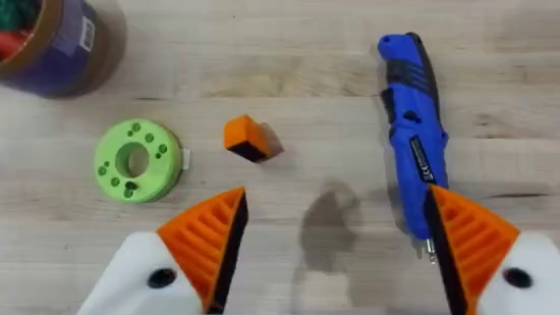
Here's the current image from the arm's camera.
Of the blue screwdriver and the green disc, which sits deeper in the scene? green disc
